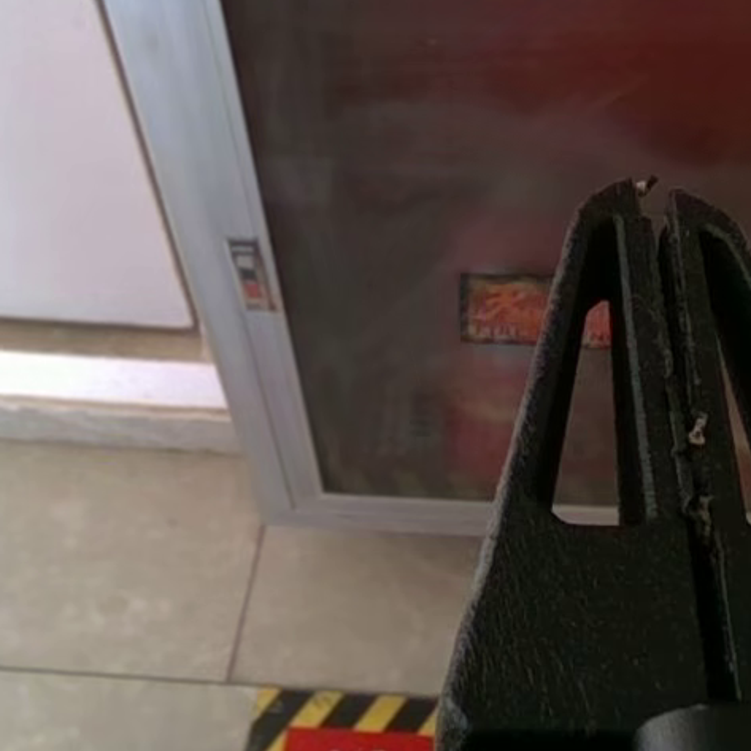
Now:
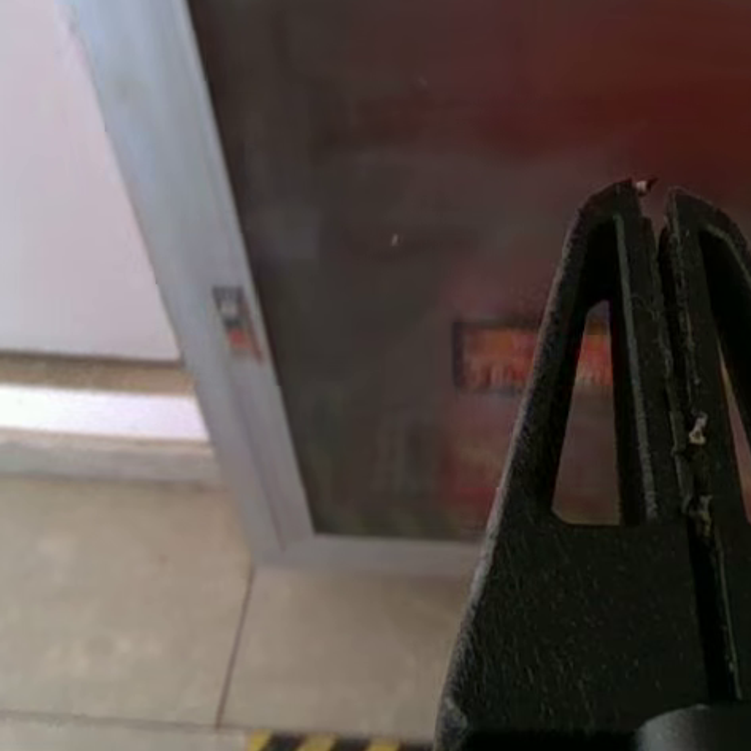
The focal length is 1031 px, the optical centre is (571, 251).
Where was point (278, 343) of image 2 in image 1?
[291, 296]
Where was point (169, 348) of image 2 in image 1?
[182, 316]
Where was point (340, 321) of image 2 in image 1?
[351, 273]
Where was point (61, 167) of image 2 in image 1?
[79, 134]
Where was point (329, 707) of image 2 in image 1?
[337, 662]
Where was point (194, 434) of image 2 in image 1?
[206, 399]
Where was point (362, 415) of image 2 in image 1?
[371, 368]
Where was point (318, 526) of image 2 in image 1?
[326, 484]
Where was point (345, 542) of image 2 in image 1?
[353, 500]
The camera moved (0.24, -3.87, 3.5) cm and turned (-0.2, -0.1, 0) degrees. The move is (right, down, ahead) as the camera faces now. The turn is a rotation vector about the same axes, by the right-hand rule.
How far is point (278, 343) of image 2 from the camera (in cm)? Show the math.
Same point in image 1: (291, 296)
Lens distortion: small
Without the rotation = (291, 296) rotated by (0.2, 0.1, 0) degrees = (293, 292)
Shift in y = 292 - 343 = -51 px
Pixels from centre = 292 - 251 = 41 px
Depth = (focal length * move down - pixels from centre * move ahead) / shift = (1031 * (-3.87) - 41 * 3.5) / (-51) = (-3989.97 - 143.5) / (-51) = -4133.47 / (-51) = 81.0 cm
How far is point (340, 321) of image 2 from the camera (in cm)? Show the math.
Same point in image 1: (351, 273)
Lens distortion: small
Without the rotation = (351, 273) rotated by (0.2, 0.1, 0) degrees = (353, 269)
Shift in y = 269 - 321 = -52 px
Pixels from centre = 269 - 251 = 18 px
Depth = (focal length * move down - pixels from centre * move ahead) / shift = (1031 * (-3.87) - 18 * 3.5) / (-52) = (-3989.97 - 63) / (-52) = -4052.97 / (-52) = 77.9 cm
